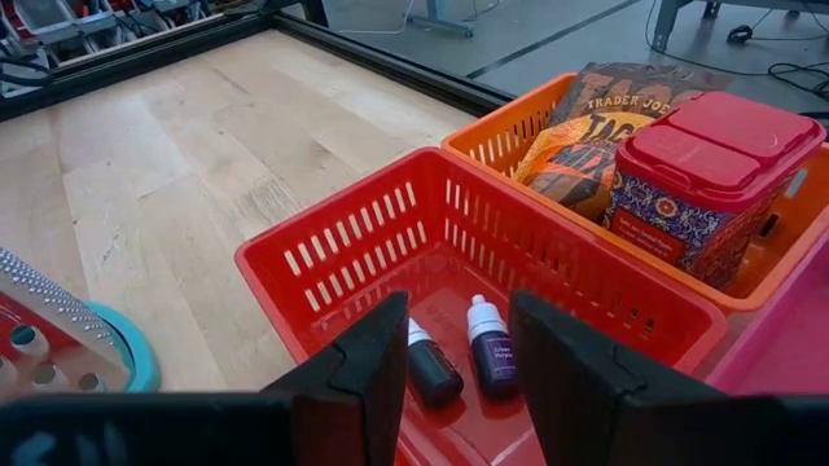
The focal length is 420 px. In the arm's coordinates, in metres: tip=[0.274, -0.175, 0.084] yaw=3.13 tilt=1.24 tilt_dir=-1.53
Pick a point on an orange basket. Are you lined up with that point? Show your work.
Orange basket: pixel (544, 118)
Where the gripper would land if lowered straight down: (473, 443)
Offset right in the image ≈ 0.063 m
Offset up in the image ≈ 0.171 m
Image right, in the arm's axes = (cos(yaw), sin(yaw)) = (cos(3.13), sin(3.13)) = (-1.000, 0.012)
Image up, in the arm's axes = (-sin(yaw), cos(yaw)) = (-0.012, -1.000)
Move = offset right * image right + offset up * image up = 0.063 * (-1.000, 0.012) + 0.171 * (-0.012, -1.000) = (-0.065, -0.170) m
Target = tip + move = (0.274, -0.175) + (-0.065, -0.170) = (0.209, -0.345) m
Distance to move = sqrt((-0.065)^2 + (-0.170)^2) = 0.182 m
Lined up (within 0.02 m)? 0.182 >= 0.02, so no
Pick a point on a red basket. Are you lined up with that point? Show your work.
Red basket: pixel (390, 246)
Where the gripper would land if lowered straight down: (473, 443)
Offset right in the image ≈ -0.035 m
Offset up in the image ≈ 0.101 m
Image right, in the arm's axes = (cos(yaw), sin(yaw)) = (cos(3.13), sin(3.13)) = (-1.000, 0.012)
Image up, in the arm's axes = (-sin(yaw), cos(yaw)) = (-0.012, -1.000)
Move = offset right * image right + offset up * image up = -0.035 * (-1.000, 0.012) + 0.101 * (-0.012, -1.000) = (0.034, -0.101) m
Target = tip + move = (0.274, -0.175) + (0.034, -0.101) = (0.308, -0.276) m
Distance to move = sqrt(0.034^2 + (-0.101)^2) = 0.107 m
Lined up (within 0.02 m)? 0.107 >= 0.02, so no
